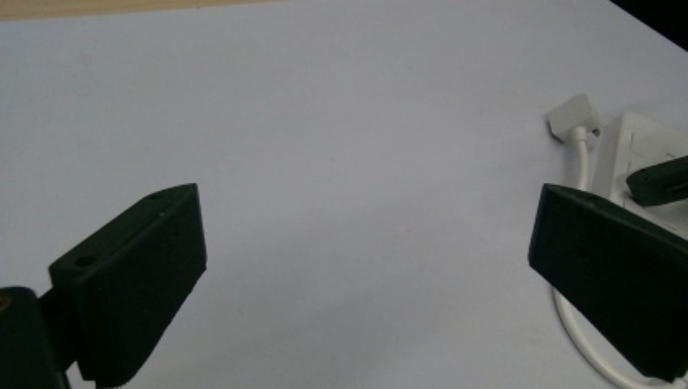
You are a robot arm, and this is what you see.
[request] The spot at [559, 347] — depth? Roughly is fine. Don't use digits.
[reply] Twenty-one centimetres
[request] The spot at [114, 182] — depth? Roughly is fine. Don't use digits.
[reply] Twenty-three centimetres
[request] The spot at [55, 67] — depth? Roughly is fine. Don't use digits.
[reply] Twenty-seven centimetres
